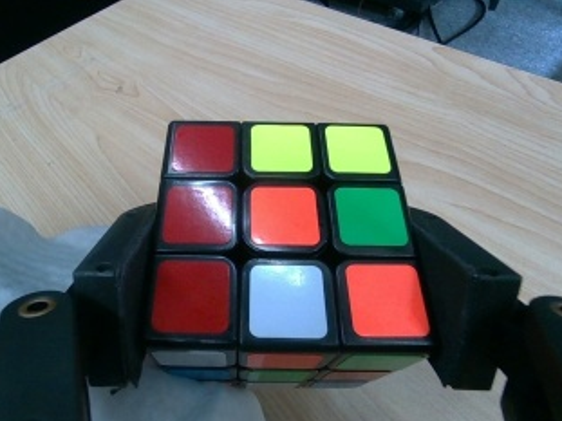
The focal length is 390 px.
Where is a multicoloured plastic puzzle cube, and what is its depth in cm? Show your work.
Pixel: (288, 308)
Endpoints: (155, 252), (414, 256)
Size in pixels = sqrt((414 - 155)^2 + (256 - 252)^2) = 259 px
Physical size: about 4.8 cm
Distance = focal length * physical size / size in pixels = 390 * 4.8 / 259 = 7.2 cm
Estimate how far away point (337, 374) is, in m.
0.080
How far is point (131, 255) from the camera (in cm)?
6.4
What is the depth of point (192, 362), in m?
0.075
